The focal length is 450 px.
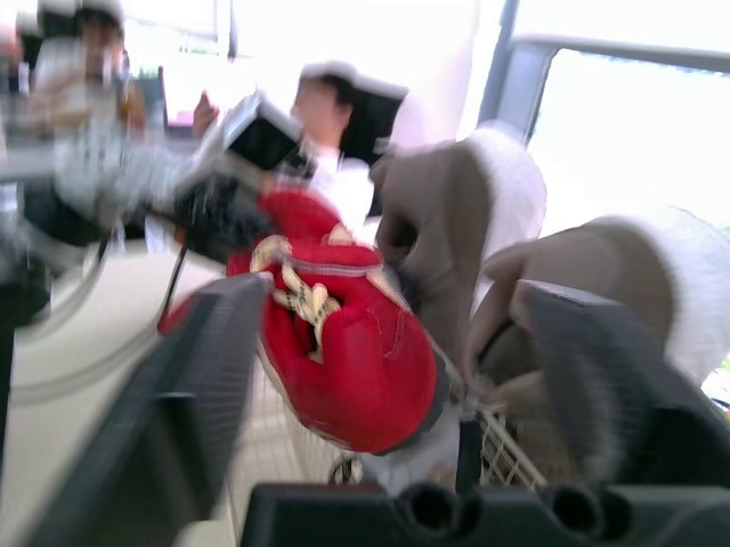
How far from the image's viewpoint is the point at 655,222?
217 millimetres

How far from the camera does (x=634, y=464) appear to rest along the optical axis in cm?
6.6

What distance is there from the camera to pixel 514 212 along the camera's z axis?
0.289 meters

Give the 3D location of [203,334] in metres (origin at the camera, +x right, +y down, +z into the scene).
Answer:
(-0.027, 0.010, 0.072)

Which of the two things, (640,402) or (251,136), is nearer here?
(640,402)

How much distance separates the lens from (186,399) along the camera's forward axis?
0.064 metres

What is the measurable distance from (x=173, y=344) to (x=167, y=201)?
0.219m

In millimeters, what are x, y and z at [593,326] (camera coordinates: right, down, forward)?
(39, 9, 77)

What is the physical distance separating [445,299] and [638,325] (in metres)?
0.240

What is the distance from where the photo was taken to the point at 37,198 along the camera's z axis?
0.306m

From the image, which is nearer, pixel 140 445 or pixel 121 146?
pixel 140 445

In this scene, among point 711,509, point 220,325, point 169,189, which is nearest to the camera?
point 711,509

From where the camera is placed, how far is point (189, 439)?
0.220ft

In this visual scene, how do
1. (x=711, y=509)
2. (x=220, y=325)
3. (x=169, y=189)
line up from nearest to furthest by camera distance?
(x=711, y=509) < (x=220, y=325) < (x=169, y=189)

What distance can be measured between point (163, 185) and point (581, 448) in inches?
11.68

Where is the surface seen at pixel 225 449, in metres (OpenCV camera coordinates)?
(-0.024, 0.029, 0.075)

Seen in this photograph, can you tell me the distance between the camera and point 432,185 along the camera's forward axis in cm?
30.5

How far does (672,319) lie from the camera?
0.195 m

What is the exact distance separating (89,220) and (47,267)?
0.053m

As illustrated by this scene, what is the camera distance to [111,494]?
0.058 meters

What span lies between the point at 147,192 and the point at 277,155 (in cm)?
9.3

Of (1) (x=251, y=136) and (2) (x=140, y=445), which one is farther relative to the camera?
(1) (x=251, y=136)
